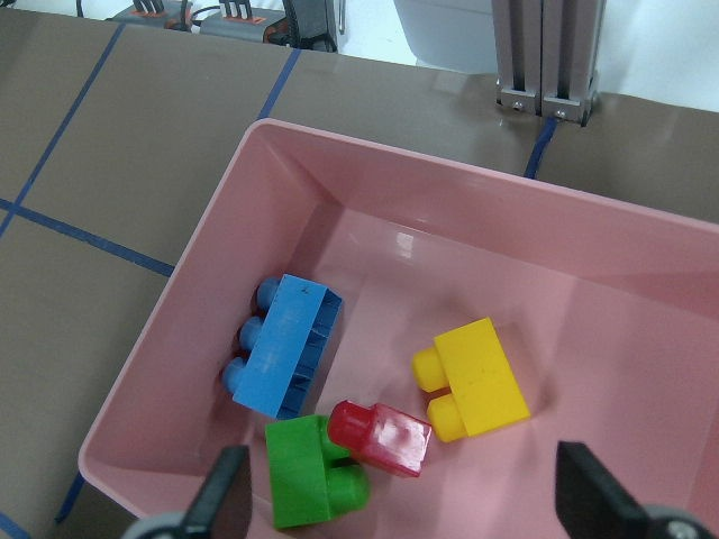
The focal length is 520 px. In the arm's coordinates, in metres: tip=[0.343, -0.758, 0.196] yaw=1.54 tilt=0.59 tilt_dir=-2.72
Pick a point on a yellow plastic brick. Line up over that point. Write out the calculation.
Yellow plastic brick: at (465, 359)
Going straight down, the gripper lands at: (469, 477)
Offset right in the picture ≈ 0.008 m
Offset up in the picture ≈ 0.064 m
Picture right, in the arm's axes = (cos(yaw), sin(yaw)) = (cos(1.54), sin(1.54)) = (0.031, 1.000)
Picture up, in the arm's axes = (-sin(yaw), cos(yaw)) = (-1.000, 0.031)
Move = offset right × picture right + offset up × picture up = 0.008 × (0.031, 1.000) + 0.064 × (-1.000, 0.031) = (-0.064, 0.010) m
Goal = tip + move = (0.343, -0.758) + (-0.064, 0.010) = (0.279, -0.748) m
Distance to move = √((-0.064)² + 0.010²) = 0.065 m
Lined up already (within 0.02 m)? 0.065 ≥ 0.02, so no
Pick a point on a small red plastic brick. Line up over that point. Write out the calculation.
Small red plastic brick: at (383, 437)
Going straight down, the gripper lands at: (469, 477)
Offset right in the picture ≈ -0.044 m
Offset up in the picture ≈ 0.022 m
Picture right, in the arm's axes = (cos(yaw), sin(yaw)) = (cos(1.54), sin(1.54)) = (0.031, 1.000)
Picture up, in the arm's axes = (-sin(yaw), cos(yaw)) = (-1.000, 0.031)
Move = offset right × picture right + offset up × picture up = -0.044 × (0.031, 1.000) + 0.022 × (-1.000, 0.031) = (-0.023, -0.043) m
Goal = tip + move = (0.343, -0.758) + (-0.023, -0.043) = (0.320, -0.801) m
Distance to move = √((-0.023)² + (-0.043)²) = 0.049 m
Lined up already (within 0.02 m)? 0.049 ≥ 0.02, so no
